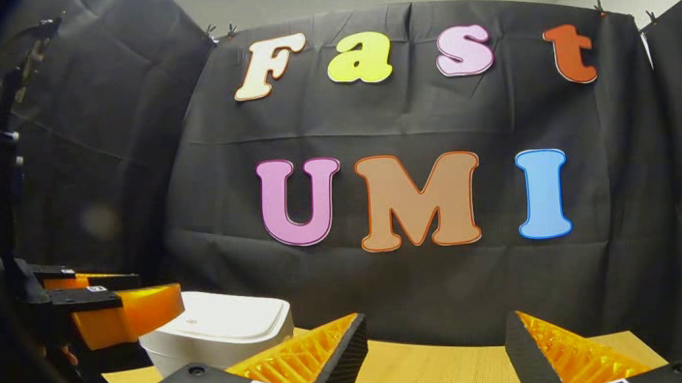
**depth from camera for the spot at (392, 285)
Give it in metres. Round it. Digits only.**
0.89

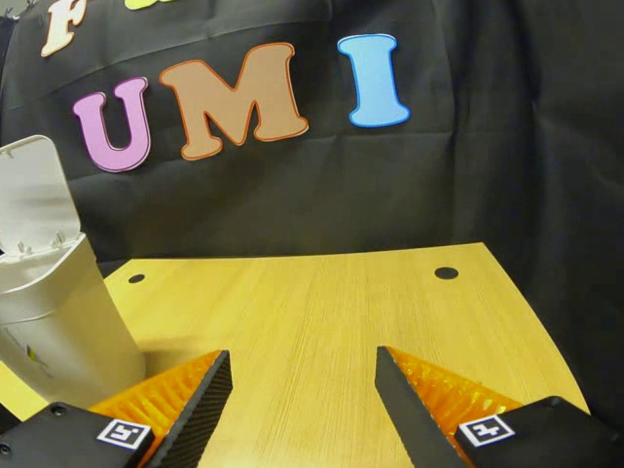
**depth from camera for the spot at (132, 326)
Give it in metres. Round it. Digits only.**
0.63

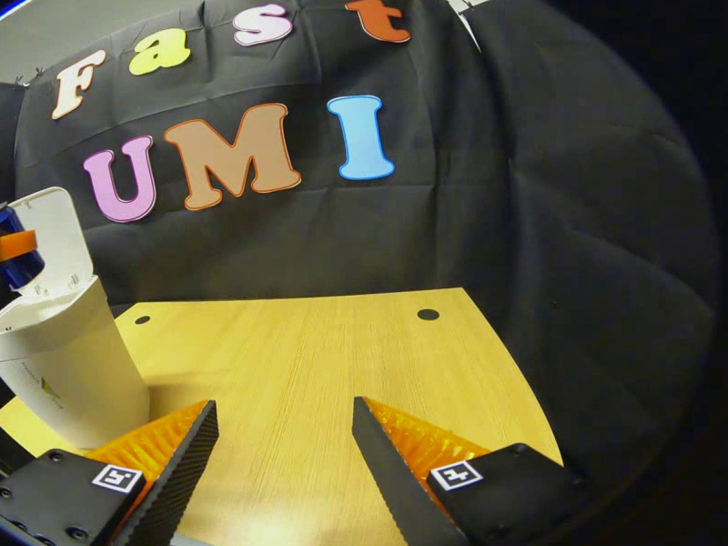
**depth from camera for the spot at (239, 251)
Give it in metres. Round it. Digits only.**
0.86

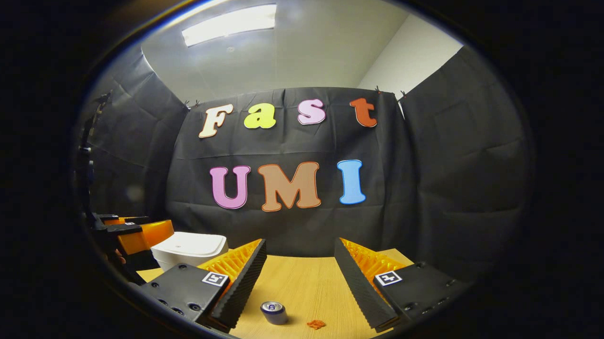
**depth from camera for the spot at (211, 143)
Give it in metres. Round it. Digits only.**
1.02

